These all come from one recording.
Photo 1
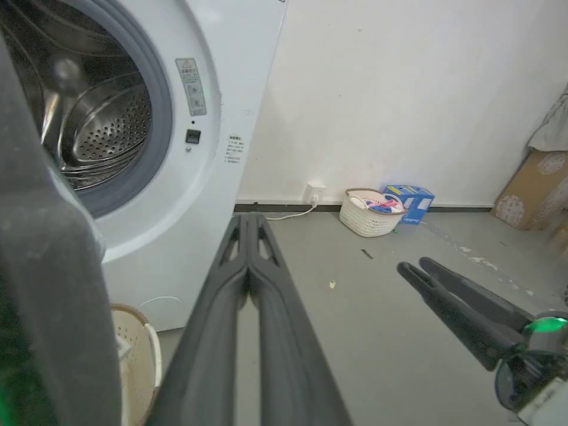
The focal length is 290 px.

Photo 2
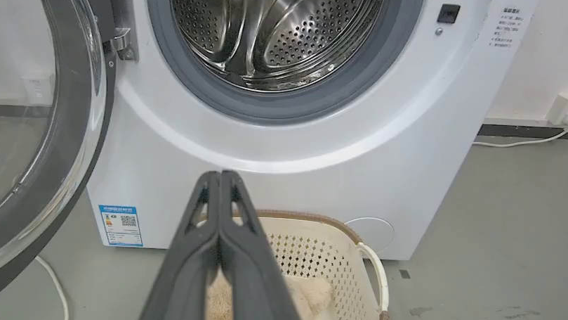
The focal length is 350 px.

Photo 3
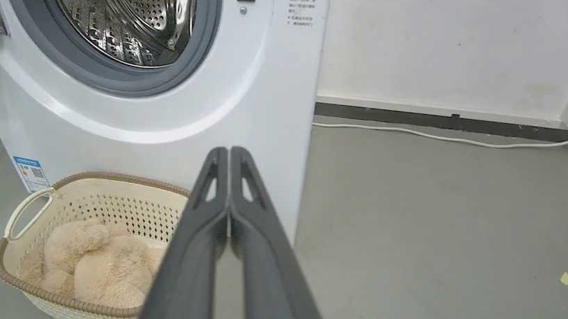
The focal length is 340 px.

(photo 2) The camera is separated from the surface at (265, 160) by 0.56 m.
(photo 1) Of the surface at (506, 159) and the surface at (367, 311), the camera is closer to the surface at (367, 311).
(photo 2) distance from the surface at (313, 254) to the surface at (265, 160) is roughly 0.21 m
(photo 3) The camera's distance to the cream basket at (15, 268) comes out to 0.47 m.
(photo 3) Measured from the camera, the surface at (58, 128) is 0.56 m away.
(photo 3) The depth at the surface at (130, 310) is 0.42 m.
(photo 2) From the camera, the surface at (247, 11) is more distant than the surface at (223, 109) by 0.26 m.
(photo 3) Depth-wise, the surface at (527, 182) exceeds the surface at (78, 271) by 0.41 m.
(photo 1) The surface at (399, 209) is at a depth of 1.46 m.
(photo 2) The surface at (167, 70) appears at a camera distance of 0.46 m.
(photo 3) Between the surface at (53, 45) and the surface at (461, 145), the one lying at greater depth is the surface at (461, 145).
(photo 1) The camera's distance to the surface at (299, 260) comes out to 1.10 m.
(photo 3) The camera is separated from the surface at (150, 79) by 0.49 m.
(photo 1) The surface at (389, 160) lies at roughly 1.52 m from the camera.
